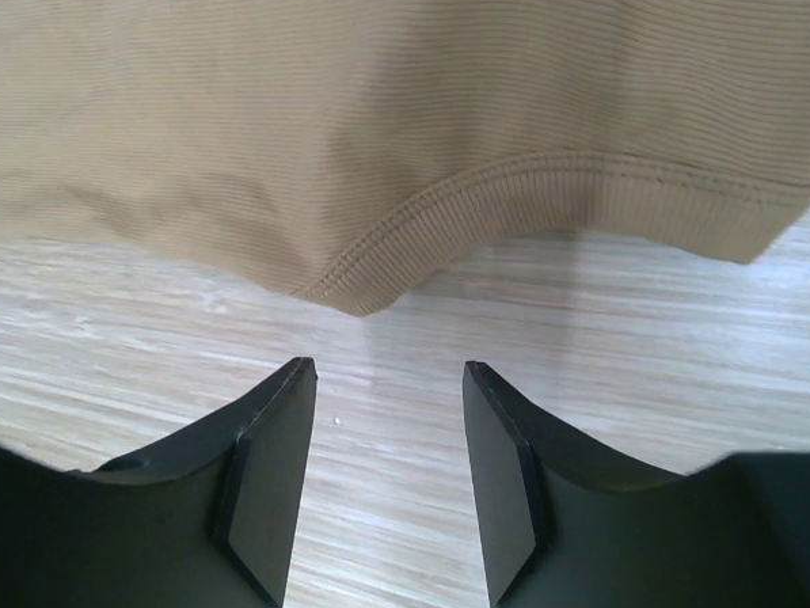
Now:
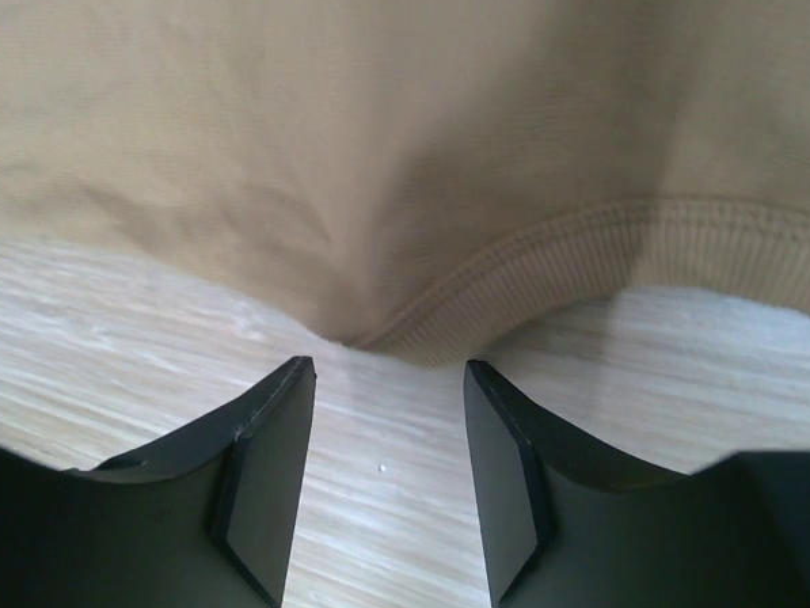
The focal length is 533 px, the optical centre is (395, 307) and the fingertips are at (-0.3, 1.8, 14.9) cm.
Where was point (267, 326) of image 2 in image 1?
[232, 299]
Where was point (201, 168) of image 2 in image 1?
[168, 161]
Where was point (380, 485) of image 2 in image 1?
[335, 437]
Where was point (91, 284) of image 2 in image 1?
[75, 276]
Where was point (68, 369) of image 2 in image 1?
[53, 360]
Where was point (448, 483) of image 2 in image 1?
[394, 429]
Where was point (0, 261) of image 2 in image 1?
out of view
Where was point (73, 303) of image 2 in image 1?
[58, 296]
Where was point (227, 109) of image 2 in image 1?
[189, 109]
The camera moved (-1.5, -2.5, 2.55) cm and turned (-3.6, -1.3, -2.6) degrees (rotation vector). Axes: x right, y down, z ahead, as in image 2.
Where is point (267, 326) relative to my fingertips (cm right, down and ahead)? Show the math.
In image 1: (232, 299)
Lens distortion: small
Corrected for the turn = (232, 299) rotated by (3.6, 1.3, 2.6) degrees = (246, 259)
Parallax in y = 259 - 326 = -67 px
Pixels from centre = 259 - 307 = -48 px
Depth = (focal length * move down - pixels from centre * move ahead) / parallax = (533 * (-2.5) - (-48) * 2.55) / (-67) = (-1332.5 - (-122.4)) / (-67) = -1210.1 / (-67) = 18.1 cm
Right of the camera = (x - centre x) * depth / focal length = (267 - 395) * 18.1 / 533 = -4.3 cm
Down from the camera = (y - centre y) * depth / focal length = (326 - 307) * 18.1 / 533 = 0.6 cm
From the fingertips = (right, down, depth) - fingertips = (-4.3, 0.6, 18.1) - (-0.3, 1.8, 14.9) = (-4.0, -1.2, 3.2) cm
If I closed now, would that point be between the fingertips? no
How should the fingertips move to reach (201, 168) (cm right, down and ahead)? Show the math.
In image 1: (168, 161)
Lens distortion: small
Corrected for the turn = (168, 161) rotated by (3.6, 1.3, 2.6) degrees = (185, 116)
Parallax in y = 116 - 168 = -52 px
Pixels from centre = 116 - 307 = -191 px
Depth = (focal length * move down - pixels from centre * move ahead) / parallax = (533 * (-2.5) - (-191) * 2.55) / (-52) = (-1332.5 - (-487.05)) / (-52) = -845.45 / (-52) = 16.3 cm
Right of the camera = (x - centre x) * depth / focal length = (201 - 395) * 16.3 / 533 = -5.9 cm
Down from the camera = (y - centre y) * depth / focal length = (168 - 307) * 16.3 / 533 = -4.3 cm
From the fingertips = (right, down, depth) - fingertips = (-5.9, -4.3, 16.3) - (-0.3, 1.8, 14.9) = (-5.6, -6.1, 1.4) cm
If I closed now, would that point be between the fingertips? no
